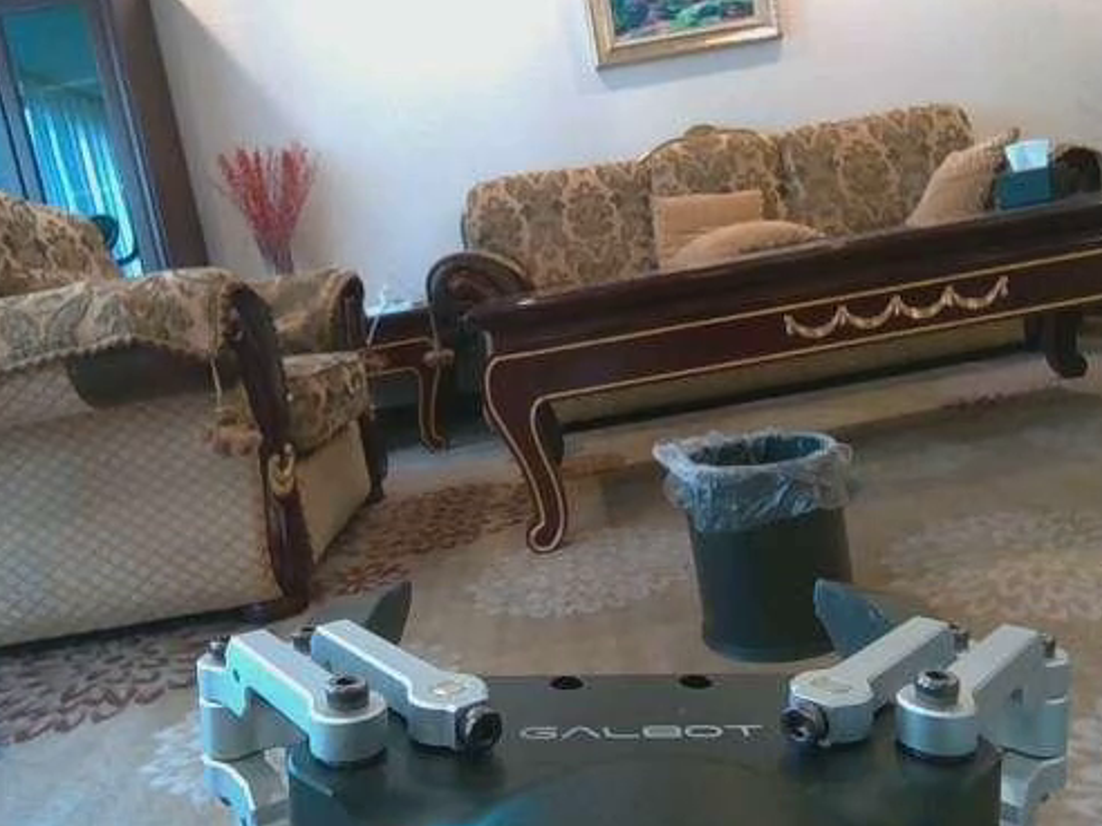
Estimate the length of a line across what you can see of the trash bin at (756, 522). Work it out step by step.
True size ≈ 33.4 cm
Edge pixels: (751, 436), (766, 659)
Size in the image = √((766 - 751)² + (659 - 436)²) = 224 px
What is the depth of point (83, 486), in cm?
160.4
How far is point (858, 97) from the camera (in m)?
3.80
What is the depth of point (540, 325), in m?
1.75
